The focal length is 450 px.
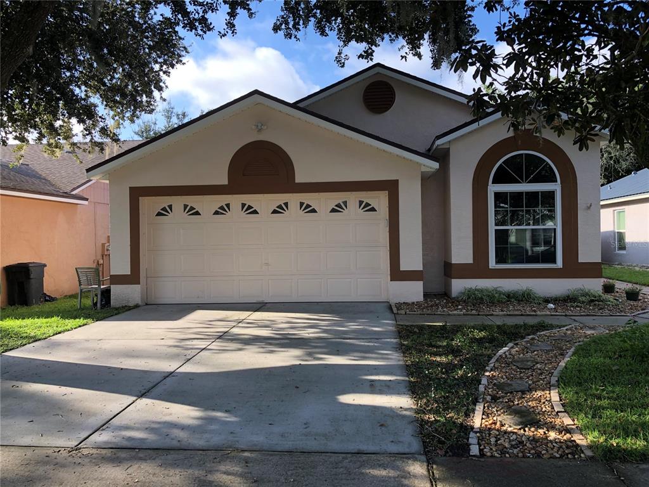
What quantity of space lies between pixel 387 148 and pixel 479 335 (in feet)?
15.1

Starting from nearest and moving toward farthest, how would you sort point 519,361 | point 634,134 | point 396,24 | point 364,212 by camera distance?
point 634,134
point 519,361
point 396,24
point 364,212

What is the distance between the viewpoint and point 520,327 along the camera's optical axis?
7637mm

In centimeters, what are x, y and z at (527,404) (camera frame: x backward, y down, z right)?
(-439, 159, 200)

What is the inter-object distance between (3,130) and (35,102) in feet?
5.41

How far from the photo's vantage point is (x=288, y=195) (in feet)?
34.7

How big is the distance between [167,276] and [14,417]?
6.53 meters

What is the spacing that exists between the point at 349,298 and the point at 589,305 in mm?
5135

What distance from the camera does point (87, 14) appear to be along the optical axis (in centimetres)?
1014

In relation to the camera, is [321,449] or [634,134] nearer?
[321,449]

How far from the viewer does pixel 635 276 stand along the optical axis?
1454 cm

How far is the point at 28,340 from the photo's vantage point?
740 cm

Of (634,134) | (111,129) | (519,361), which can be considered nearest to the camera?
(634,134)

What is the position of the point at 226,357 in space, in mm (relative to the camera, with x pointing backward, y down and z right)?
(-6215, 1594, -1364)

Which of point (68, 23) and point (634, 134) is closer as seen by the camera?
point (634, 134)

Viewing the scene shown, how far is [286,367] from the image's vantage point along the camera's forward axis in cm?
578

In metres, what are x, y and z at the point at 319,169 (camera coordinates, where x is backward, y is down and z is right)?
(-10.30, -1.71, -0.11)

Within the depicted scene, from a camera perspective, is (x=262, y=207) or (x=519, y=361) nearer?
(x=519, y=361)

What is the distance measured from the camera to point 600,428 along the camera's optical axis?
3.71m

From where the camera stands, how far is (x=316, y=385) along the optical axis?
5098mm

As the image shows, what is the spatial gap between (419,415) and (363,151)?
7.05 metres

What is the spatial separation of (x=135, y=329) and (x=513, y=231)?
27.2ft

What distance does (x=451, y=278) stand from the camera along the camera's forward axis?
10.4m
